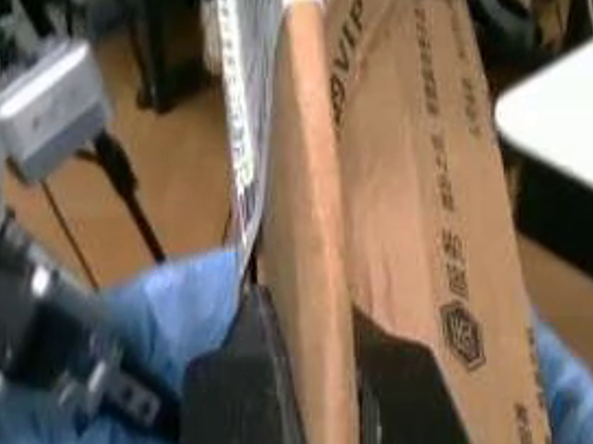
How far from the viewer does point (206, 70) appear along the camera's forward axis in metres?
2.244

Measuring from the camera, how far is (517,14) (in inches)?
86.93

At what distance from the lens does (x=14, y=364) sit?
252mm

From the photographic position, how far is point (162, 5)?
84.53 inches

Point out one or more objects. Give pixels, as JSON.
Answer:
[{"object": "cardboard", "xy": [389, 170]}]

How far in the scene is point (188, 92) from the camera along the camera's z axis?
7.331 ft

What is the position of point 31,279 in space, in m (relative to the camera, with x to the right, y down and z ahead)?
(-0.098, 0.016, 0.253)

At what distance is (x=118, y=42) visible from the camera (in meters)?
2.453

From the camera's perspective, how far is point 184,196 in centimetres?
185.4

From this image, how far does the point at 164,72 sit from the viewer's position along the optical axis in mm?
2128
